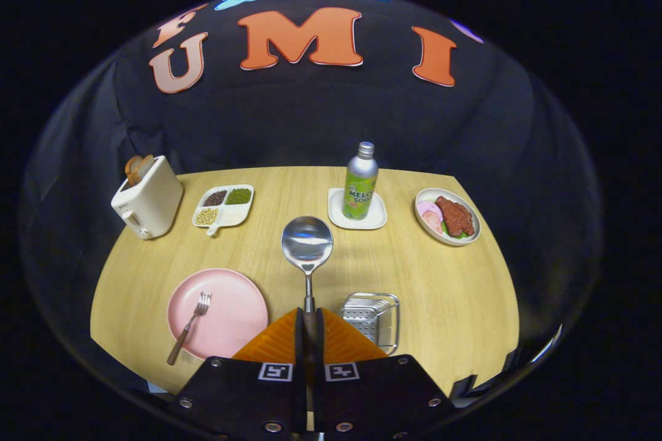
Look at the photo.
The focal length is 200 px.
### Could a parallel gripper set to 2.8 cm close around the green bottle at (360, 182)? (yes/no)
No

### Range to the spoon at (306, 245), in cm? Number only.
15.5

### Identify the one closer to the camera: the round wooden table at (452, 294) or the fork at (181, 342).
fork

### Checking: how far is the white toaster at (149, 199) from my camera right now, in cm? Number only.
36.3

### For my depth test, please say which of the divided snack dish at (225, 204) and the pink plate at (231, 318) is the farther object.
divided snack dish

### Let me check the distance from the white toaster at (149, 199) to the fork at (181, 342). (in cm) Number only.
37.1

